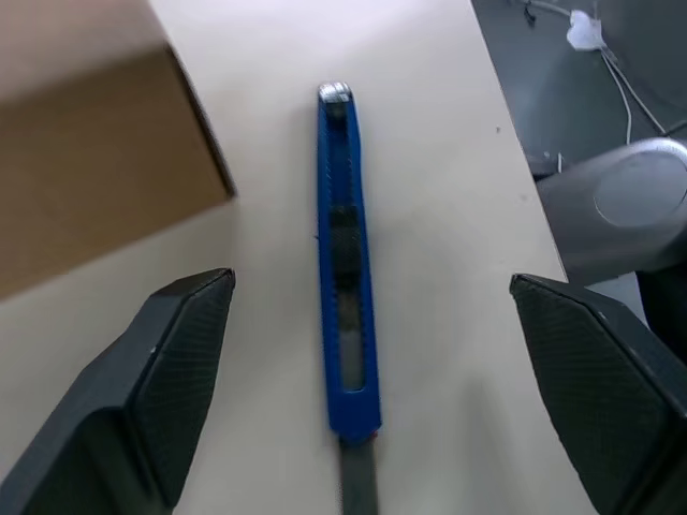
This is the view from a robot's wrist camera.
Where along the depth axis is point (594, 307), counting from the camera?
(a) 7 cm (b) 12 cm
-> (a)
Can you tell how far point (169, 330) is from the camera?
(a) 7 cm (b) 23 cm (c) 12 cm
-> (a)
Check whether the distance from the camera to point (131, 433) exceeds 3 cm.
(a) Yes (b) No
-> (a)
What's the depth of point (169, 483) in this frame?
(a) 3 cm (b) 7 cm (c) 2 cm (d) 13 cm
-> (b)
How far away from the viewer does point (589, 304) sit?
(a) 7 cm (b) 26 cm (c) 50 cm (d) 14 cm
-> (a)
